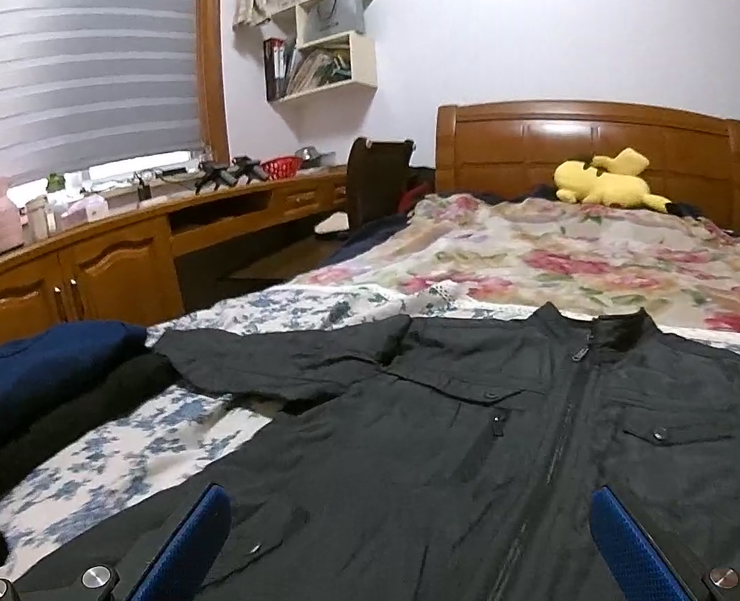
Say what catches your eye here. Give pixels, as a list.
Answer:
- navy blue folded garment (25,377)

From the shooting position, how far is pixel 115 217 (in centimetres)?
101.4

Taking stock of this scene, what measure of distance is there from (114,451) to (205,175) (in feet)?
4.71

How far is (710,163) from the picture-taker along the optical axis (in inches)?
49.47

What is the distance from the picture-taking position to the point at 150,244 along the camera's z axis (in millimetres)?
1130

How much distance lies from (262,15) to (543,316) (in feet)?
6.23

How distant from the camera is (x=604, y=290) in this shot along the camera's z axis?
0.69 m

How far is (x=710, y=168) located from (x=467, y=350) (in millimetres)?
1597

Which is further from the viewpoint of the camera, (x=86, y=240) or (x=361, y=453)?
(x=86, y=240)

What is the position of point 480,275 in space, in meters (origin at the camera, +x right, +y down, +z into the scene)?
(0.218, -0.052, 0.834)

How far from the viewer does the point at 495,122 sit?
1701 millimetres

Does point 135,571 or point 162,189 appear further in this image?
point 162,189

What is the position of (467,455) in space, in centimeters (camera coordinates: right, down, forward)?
(7.5, 12.0, 31.0)

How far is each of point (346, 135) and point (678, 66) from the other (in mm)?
1646

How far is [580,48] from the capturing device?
4.806 feet

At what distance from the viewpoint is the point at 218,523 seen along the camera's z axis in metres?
0.10

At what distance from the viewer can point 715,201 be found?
126.7 centimetres

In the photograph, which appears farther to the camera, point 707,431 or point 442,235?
point 442,235
